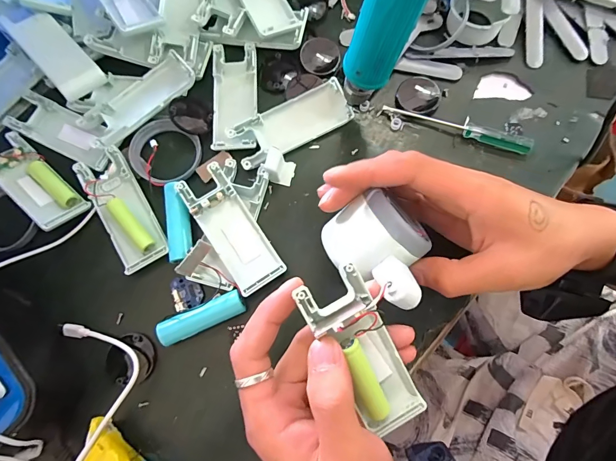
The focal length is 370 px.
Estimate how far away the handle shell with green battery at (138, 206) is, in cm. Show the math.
Edge pixels: (104, 150), (159, 258)
Physical size ≈ 10.0 cm
Apparent size = √((159 − 104)² + (258 − 150)²) = 121 px
Depth = focal length × physical size / apparent size = 370 × 10.0 / 121 = 30.6 cm
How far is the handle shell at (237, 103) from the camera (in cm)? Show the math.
Edge pixels: (246, 43), (244, 149)
Physical size ≈ 9.4 cm
Apparent size = √((246 − 244)² + (149 − 43)²) = 106 px
Depth = focal length × physical size / apparent size = 370 × 9.4 / 106 = 32.8 cm
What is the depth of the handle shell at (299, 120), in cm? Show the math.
Edge pixels: (233, 135), (339, 83)
Physical size ≈ 10.1 cm
Apparent size = √((339 − 233)² + (135 − 83)²) = 118 px
Depth = focal length × physical size / apparent size = 370 × 10.1 / 118 = 31.7 cm
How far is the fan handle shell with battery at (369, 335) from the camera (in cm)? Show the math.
Edge pixels: (300, 285), (385, 436)
Physical size ≈ 10.0 cm
Apparent size = √((385 − 300)² + (436 − 285)²) = 173 px
Depth = focal length × physical size / apparent size = 370 × 10.0 / 173 = 21.4 cm
